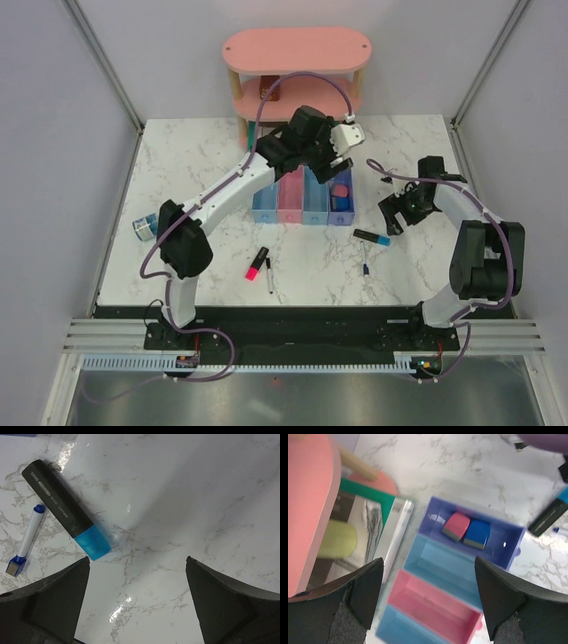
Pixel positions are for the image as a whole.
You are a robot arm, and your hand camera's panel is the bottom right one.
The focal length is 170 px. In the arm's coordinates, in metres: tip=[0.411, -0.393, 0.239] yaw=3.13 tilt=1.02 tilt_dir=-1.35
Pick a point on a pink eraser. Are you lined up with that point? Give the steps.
Pink eraser: pixel (456, 526)
Spot straight below the gripper: (467, 558)
Error right in the image ≈ -0.016 m
Error up in the image ≈ 0.063 m
Image right, in the arm's axes = (cos(yaw), sin(yaw)) = (cos(3.13), sin(3.13)) = (-1.000, 0.012)
Image up, in the arm's axes = (-sin(yaw), cos(yaw)) = (-0.012, -1.000)
Move = error right * image right + error up * image up = -0.016 * (-1.000, 0.012) + 0.063 * (-0.012, -1.000) = (0.015, -0.063) m
Target = tip + move = (0.411, -0.393) + (0.015, -0.063) = (0.426, -0.456) m
Length of the move = sqrt(0.015^2 + (-0.063)^2) = 0.065 m
Lined up (within 0.02 m)? 0.065 >= 0.02, so no
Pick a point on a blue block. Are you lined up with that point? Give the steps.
Blue block: pixel (477, 534)
Spot straight below the gripper: (467, 558)
Error right in the image ≈ 0.023 m
Error up in the image ≈ 0.045 m
Image right, in the arm's axes = (cos(yaw), sin(yaw)) = (cos(3.13), sin(3.13)) = (-1.000, 0.012)
Image up, in the arm's axes = (-sin(yaw), cos(yaw)) = (-0.012, -1.000)
Move = error right * image right + error up * image up = 0.023 * (-1.000, 0.012) + 0.045 * (-0.012, -1.000) = (-0.024, -0.045) m
Target = tip + move = (0.411, -0.393) + (-0.024, -0.045) = (0.387, -0.438) m
Length of the move = sqrt((-0.024)^2 + (-0.045)^2) = 0.051 m
Lined up (within 0.02 m)? 0.051 >= 0.02, so no
